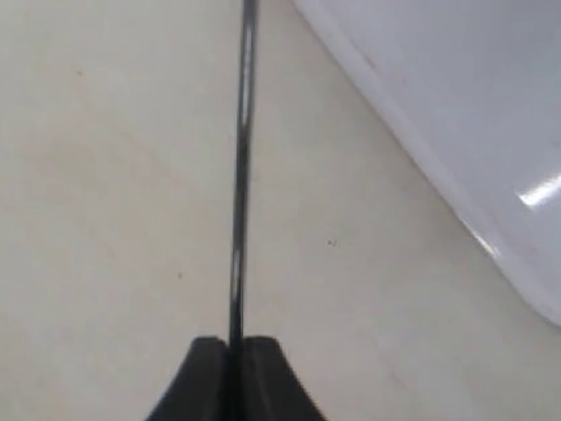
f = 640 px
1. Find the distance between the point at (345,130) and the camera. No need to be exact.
About 23 cm.
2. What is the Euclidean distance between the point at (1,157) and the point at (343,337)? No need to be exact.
roughly 15 cm
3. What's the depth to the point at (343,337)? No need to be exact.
Its depth is about 24 cm.
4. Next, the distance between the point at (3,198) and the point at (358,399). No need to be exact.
Estimated: 16 cm.
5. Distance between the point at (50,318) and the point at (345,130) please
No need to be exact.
Looks like 14 cm.
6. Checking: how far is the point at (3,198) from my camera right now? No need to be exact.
The point at (3,198) sits about 25 cm away.
